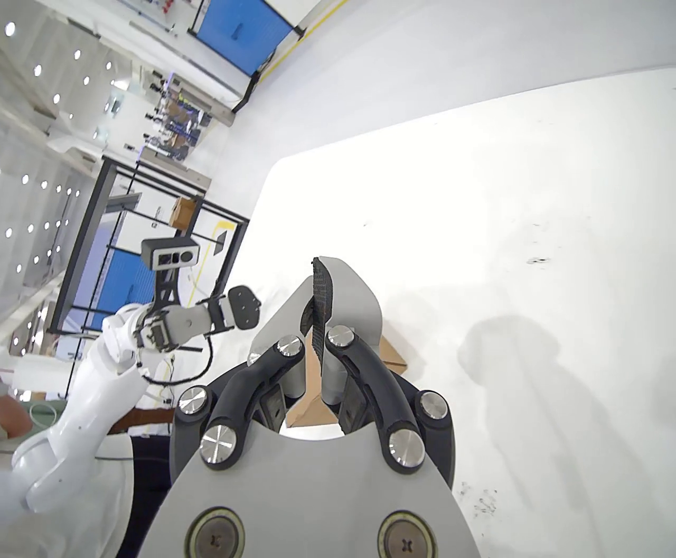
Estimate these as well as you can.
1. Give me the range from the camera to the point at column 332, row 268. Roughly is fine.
114 millimeters
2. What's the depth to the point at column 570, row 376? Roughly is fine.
140 millimeters
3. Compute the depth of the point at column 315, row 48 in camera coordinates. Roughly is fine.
2589 millimeters
